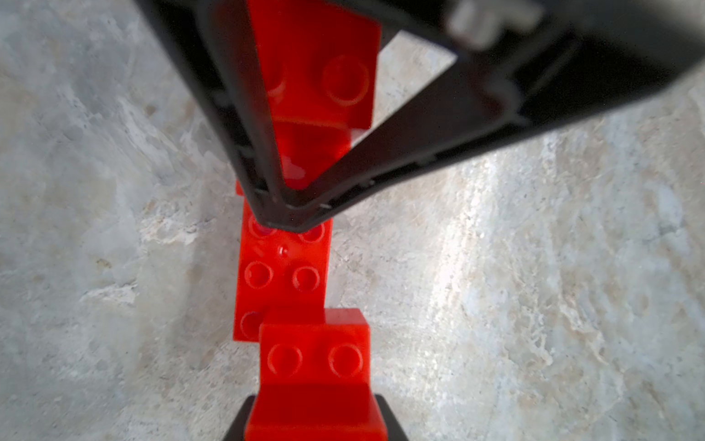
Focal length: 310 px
Input: Distance from camera: which is greater, point x=426, y=317 or point x=131, y=228? Reply in plain English.
Output: From the camera's viewpoint, the farther of point x=426, y=317 and point x=131, y=228 is point x=426, y=317.
Input: Is point x=583, y=293 nearer the camera than point x=101, y=149, or is it the reverse? Reply in plain English.
Output: When point x=583, y=293 and point x=101, y=149 are compared by distance to the camera, the closer is point x=101, y=149.
Input: Need depth of point x=239, y=247 from the camera. Reply in plain English.
Output: From the lens, point x=239, y=247 is about 13.8 cm away.
Input: At what distance from the camera does point x=158, y=433 appear? Reply in plain English.
Output: From where the picture was taken, point x=158, y=433 is about 13.3 cm away.
Input: I'd like the distance from the camera to point x=63, y=108. Reply in plain English.
Output: Point x=63, y=108 has a depth from the camera of 12.2 cm.
Input: Estimate, in the real 3D scene, the distance from point x=63, y=108 to point x=131, y=228. Reply in plain English.
Output: Measured in 3D, the distance from point x=63, y=108 to point x=131, y=228 is 5.7 cm.
